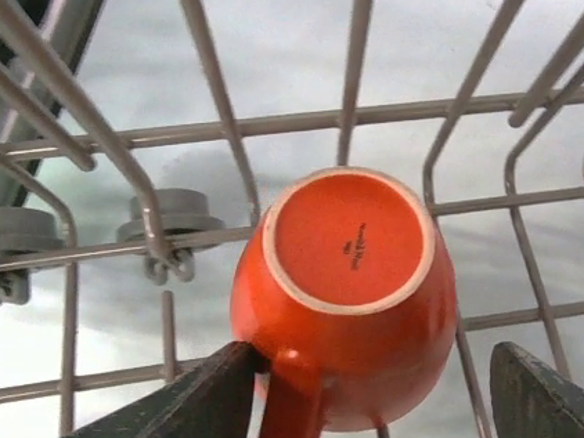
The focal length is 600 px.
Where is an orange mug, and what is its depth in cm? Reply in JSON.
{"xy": [343, 285], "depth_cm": 11.6}
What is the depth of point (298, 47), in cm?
24.1
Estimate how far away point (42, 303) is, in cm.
21.3
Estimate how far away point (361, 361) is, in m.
0.12
